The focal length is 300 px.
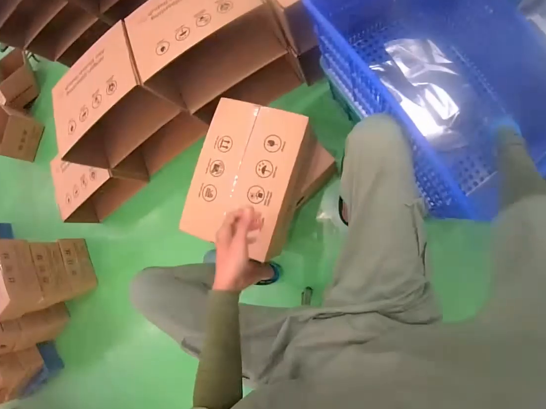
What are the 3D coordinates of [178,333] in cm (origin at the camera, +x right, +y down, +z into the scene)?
(-20.6, 27.0, 58.1)

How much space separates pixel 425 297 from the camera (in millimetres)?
504

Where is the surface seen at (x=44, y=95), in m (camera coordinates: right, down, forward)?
(-1.380, -0.612, 1.329)

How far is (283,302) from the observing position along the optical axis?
96.8 cm

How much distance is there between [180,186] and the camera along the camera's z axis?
1.216m

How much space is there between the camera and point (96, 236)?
1314 mm

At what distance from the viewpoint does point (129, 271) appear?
119.7 centimetres

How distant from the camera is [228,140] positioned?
0.747 metres

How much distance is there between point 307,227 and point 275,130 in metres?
0.447

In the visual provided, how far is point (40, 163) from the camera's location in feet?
5.291

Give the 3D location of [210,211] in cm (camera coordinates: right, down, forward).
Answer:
(-16.0, 1.7, 76.2)

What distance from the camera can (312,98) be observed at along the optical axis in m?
1.273

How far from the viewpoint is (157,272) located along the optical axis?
1.985 ft

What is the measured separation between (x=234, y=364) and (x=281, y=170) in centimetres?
44.8
